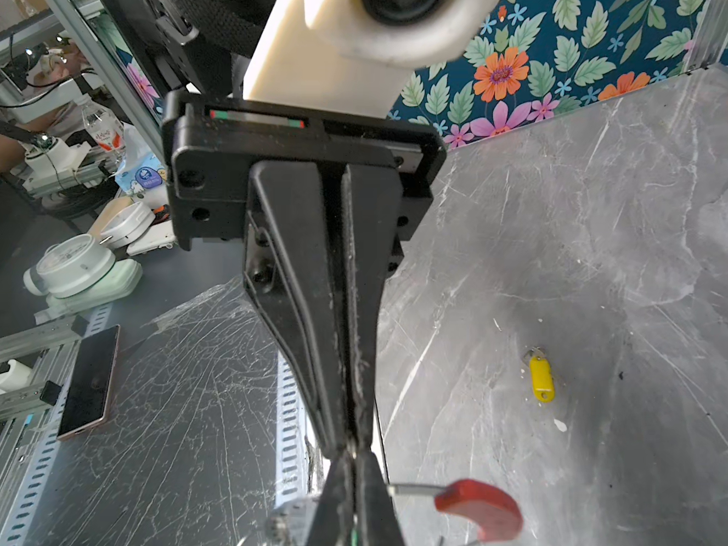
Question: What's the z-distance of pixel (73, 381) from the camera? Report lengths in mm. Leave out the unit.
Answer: 575

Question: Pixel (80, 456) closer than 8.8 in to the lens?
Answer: no

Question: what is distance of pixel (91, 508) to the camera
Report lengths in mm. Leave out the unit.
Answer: 461

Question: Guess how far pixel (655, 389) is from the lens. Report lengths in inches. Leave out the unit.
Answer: 15.7

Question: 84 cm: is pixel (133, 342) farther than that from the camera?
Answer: no

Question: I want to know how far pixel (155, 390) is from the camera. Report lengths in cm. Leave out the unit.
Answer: 54.1

